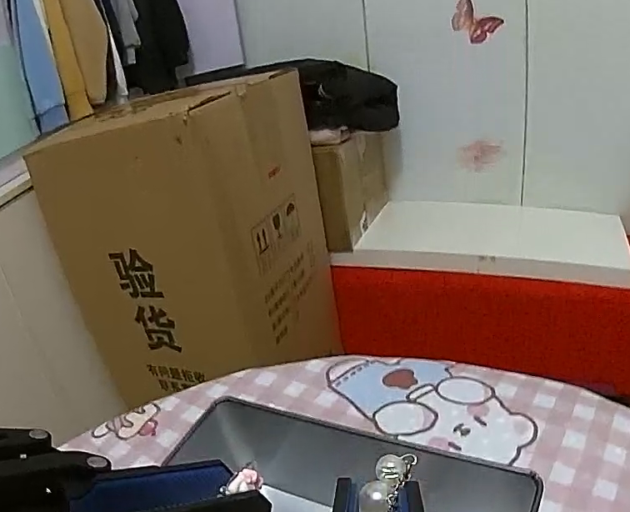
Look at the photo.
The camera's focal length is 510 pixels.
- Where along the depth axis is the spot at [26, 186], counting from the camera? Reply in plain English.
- The camera sees the spot at [26, 186] at a depth of 901mm.
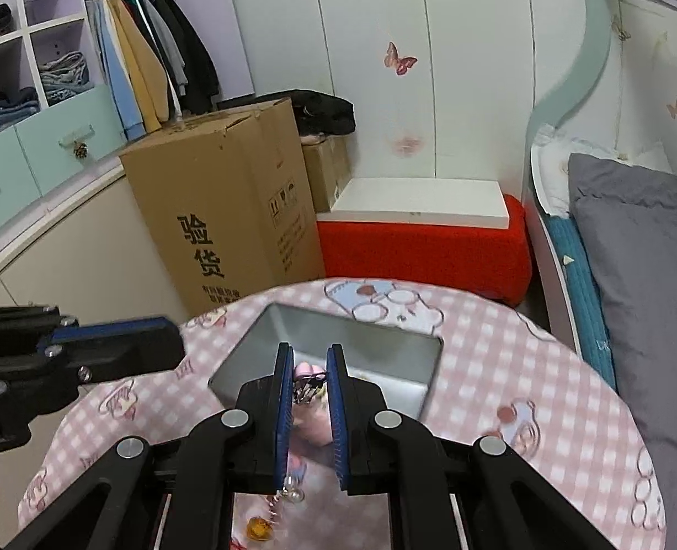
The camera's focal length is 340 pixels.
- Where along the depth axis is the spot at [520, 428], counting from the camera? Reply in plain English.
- The camera sees the spot at [520, 428] at a depth of 220mm.
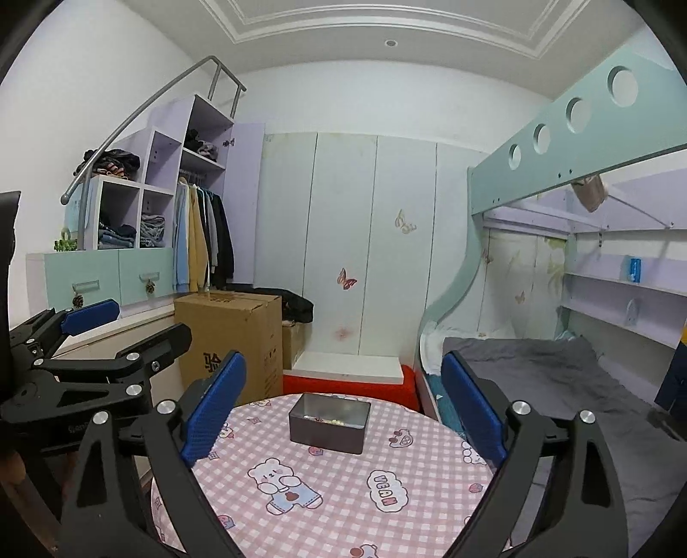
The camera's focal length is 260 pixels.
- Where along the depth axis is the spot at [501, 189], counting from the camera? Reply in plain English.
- The camera sees the spot at [501, 189] at a depth of 1046mm.
